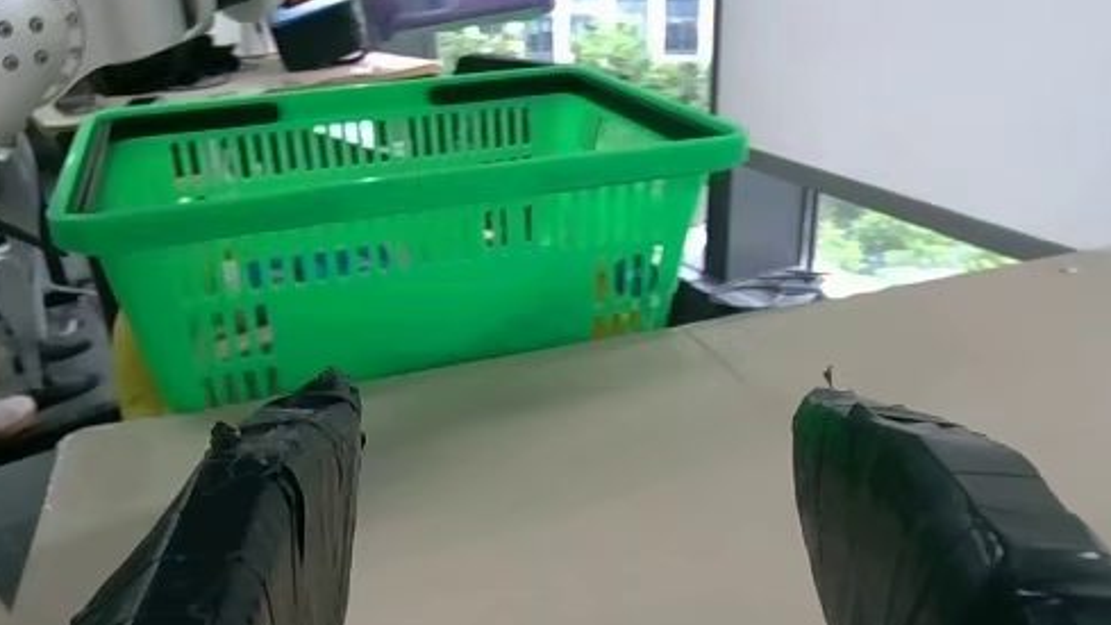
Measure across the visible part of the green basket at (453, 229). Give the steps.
Real size ≈ 33.8 cm
Edges: (103, 265), (693, 205)
Size in pixels = √((693 - 103)² + (265 - 205)²) = 593 px
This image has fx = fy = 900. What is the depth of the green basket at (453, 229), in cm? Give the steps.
Depth = focal length · real size / size in pixels = 900 · 33.8 / 593 = 51.3 cm
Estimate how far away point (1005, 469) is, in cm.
7.3
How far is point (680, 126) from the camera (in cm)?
59.0
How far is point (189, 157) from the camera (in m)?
0.691
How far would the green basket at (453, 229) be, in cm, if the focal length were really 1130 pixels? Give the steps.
Depth = focal length · real size / size in pixels = 1130 · 33.8 / 593 = 64.4 cm
